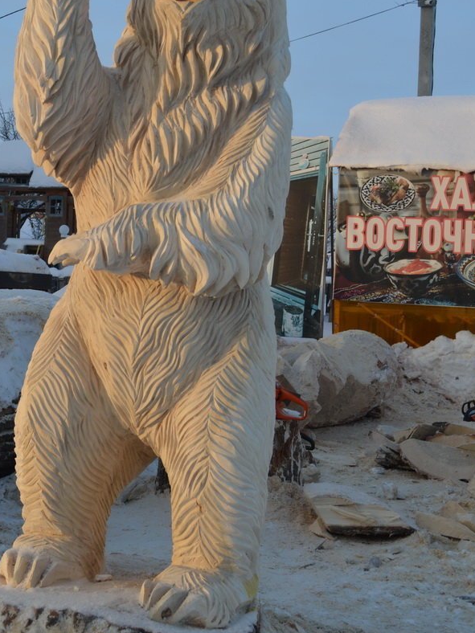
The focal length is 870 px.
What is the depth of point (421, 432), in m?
6.242
